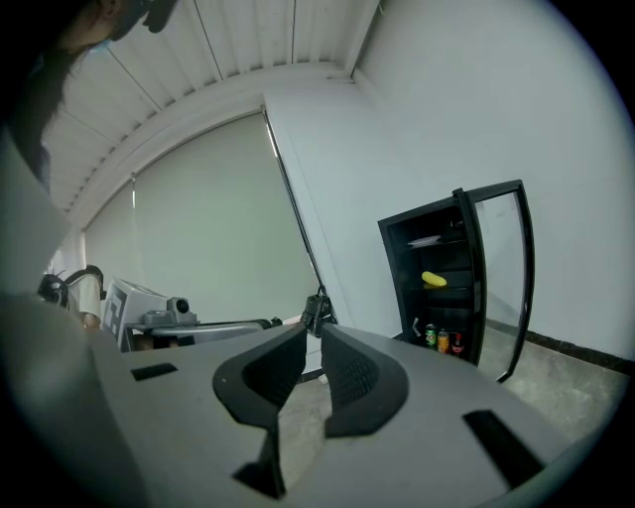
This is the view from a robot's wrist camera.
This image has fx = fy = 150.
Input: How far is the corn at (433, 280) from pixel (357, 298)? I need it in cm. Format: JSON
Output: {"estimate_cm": 56.6}
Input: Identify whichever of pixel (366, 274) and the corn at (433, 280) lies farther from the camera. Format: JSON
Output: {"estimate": "pixel (366, 274)"}
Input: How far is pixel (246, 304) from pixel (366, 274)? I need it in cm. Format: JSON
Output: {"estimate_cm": 103.9}
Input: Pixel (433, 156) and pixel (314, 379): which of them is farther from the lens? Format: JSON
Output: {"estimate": "pixel (314, 379)"}
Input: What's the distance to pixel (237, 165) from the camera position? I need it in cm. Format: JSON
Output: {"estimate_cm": 119.4}
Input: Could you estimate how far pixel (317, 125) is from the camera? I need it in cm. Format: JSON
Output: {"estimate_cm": 105.8}
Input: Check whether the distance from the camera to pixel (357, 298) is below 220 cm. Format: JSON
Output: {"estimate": true}
